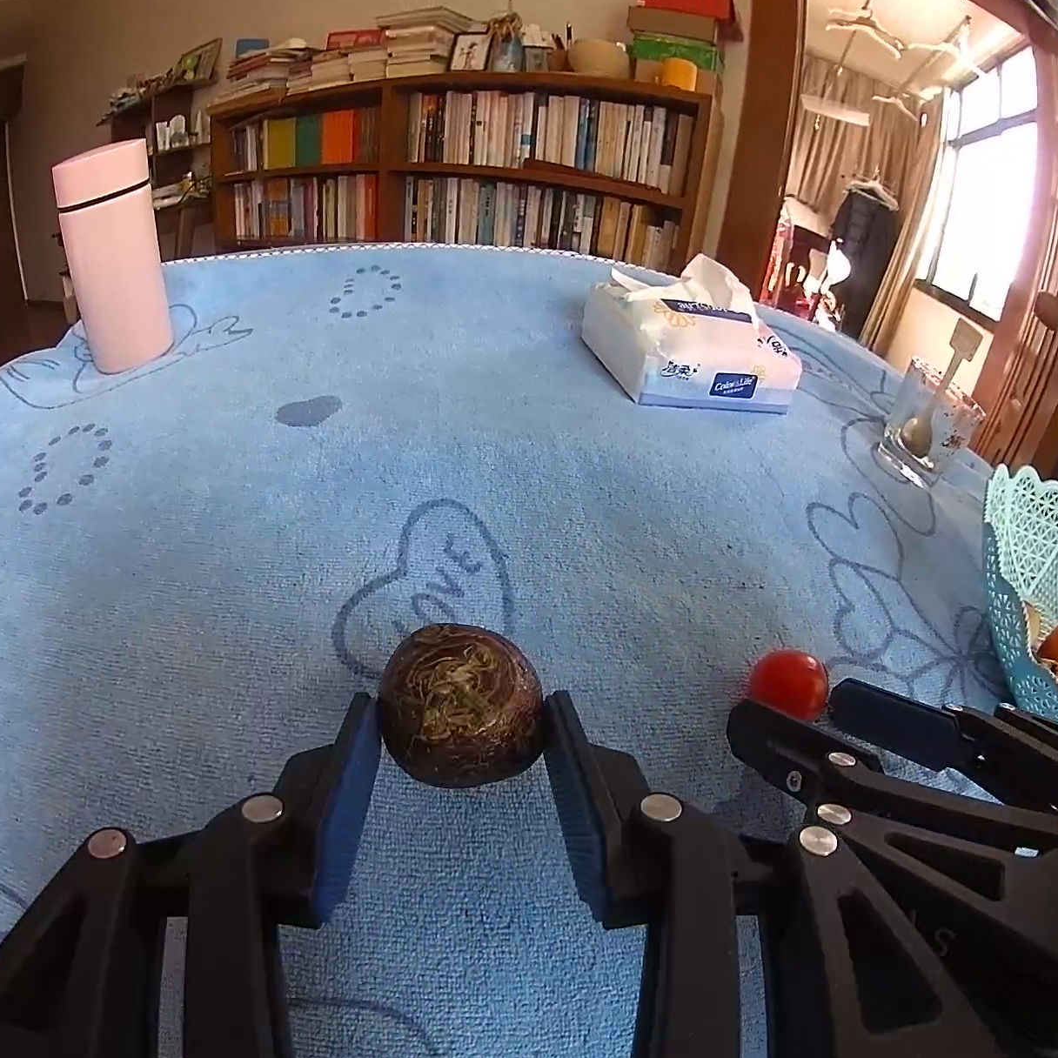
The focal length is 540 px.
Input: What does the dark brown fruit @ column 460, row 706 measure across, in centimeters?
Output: 3.6 cm wide.
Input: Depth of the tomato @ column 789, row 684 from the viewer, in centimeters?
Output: 14.0 cm from the camera.
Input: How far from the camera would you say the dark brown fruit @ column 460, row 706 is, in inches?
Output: 4.3 in from the camera.
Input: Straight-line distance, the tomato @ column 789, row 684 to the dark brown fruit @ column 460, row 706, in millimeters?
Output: About 106 mm apart.
